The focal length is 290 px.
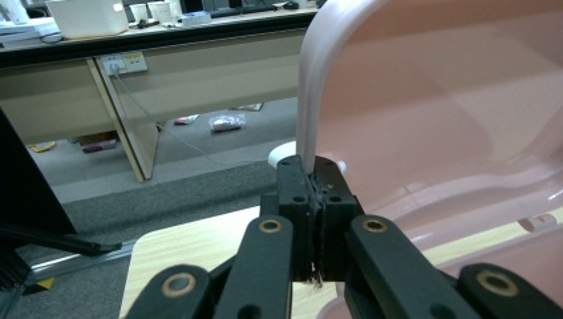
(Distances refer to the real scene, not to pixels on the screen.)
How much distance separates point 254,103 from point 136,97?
56.8 centimetres

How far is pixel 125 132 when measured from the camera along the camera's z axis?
1.420 m

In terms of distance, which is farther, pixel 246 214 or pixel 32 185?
pixel 32 185

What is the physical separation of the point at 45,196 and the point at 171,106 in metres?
0.644

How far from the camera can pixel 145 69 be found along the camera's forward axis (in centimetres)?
129.6

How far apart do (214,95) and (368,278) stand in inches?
57.97

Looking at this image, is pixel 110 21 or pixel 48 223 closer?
pixel 48 223

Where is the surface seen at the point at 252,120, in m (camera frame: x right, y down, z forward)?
(-0.208, -0.290, 2.107)

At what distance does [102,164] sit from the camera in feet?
5.698

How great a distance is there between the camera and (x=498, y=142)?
7.80 inches

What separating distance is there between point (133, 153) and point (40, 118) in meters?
0.407

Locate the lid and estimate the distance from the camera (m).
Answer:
(453, 100), 0.181 m

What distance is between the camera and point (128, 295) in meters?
0.322

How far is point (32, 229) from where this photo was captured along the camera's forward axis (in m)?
1.029

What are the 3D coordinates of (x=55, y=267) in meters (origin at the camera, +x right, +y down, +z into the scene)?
(-0.878, 0.418, 1.108)

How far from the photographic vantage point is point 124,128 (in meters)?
1.408

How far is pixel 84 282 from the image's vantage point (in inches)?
41.57

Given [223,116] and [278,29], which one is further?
[223,116]
